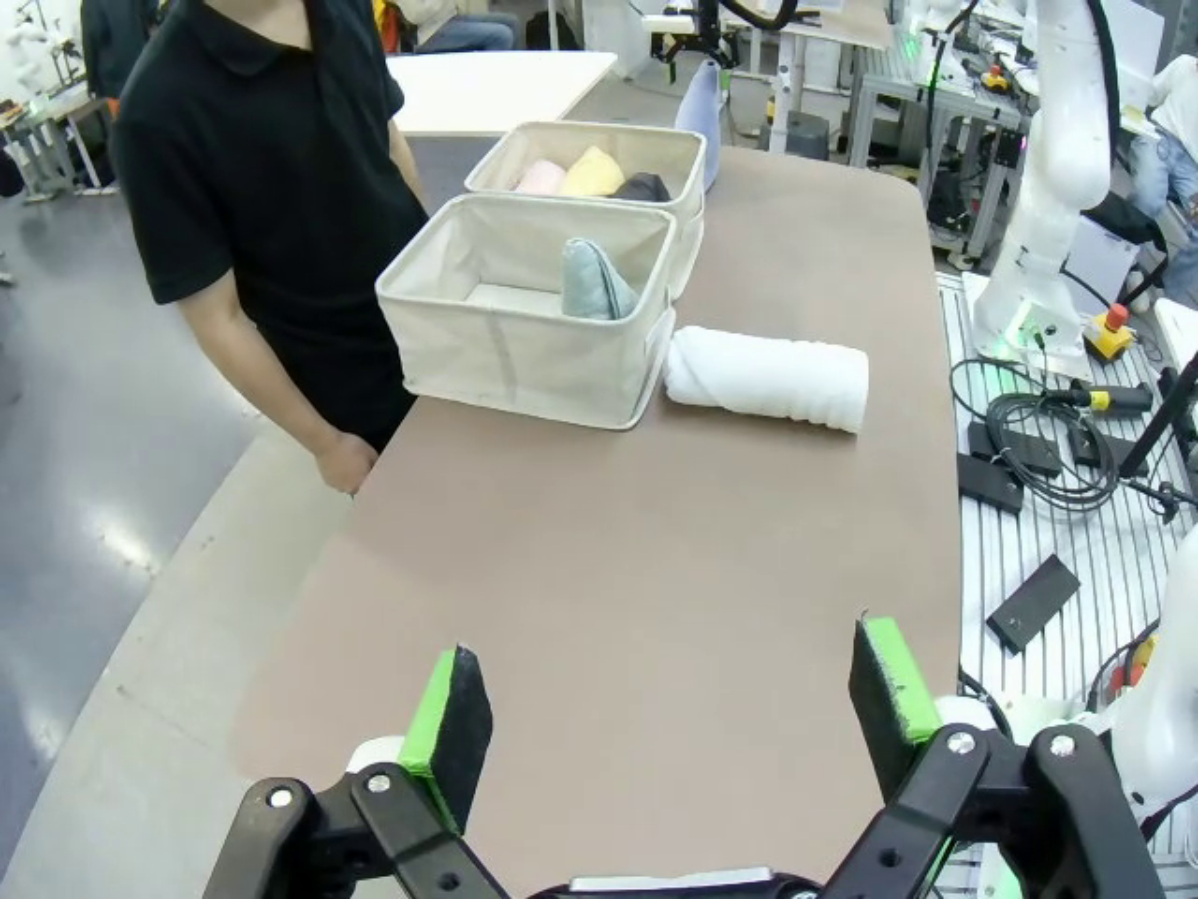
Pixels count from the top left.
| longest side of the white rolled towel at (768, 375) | 20.8 centimetres. |
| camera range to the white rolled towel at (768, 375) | 65.9 centimetres. |
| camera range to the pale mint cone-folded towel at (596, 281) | 59.9 centimetres. |
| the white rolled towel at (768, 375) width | 7.9 centimetres. |
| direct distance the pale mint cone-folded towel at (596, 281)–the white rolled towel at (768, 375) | 19.7 centimetres. |
